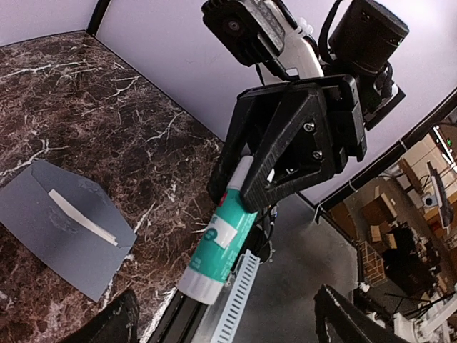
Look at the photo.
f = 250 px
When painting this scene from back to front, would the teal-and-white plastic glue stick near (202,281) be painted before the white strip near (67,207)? no
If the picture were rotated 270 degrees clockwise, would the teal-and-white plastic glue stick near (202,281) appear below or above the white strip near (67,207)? above
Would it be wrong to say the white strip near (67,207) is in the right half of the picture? yes
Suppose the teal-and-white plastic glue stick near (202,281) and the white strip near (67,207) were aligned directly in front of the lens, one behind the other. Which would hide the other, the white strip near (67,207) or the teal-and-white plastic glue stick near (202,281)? the teal-and-white plastic glue stick
